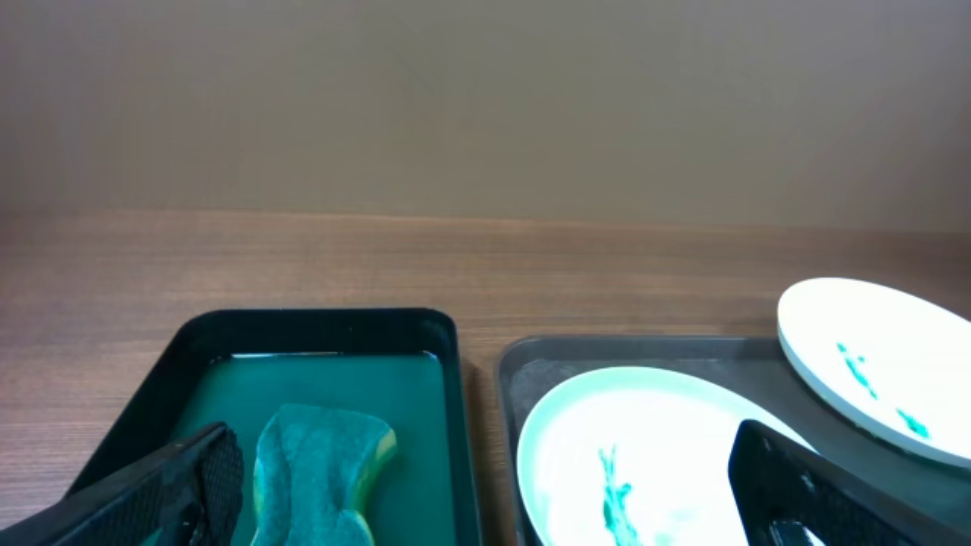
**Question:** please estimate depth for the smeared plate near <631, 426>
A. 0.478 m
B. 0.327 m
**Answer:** B

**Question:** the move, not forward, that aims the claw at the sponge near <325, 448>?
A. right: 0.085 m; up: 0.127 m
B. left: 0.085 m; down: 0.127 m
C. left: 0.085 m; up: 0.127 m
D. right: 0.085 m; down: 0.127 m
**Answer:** B

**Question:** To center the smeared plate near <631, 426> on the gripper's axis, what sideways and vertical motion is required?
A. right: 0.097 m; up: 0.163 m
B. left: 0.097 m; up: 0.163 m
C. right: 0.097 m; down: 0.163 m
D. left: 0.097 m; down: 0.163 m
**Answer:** C

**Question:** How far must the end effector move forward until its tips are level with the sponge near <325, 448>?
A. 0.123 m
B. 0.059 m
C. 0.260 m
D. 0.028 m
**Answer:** A

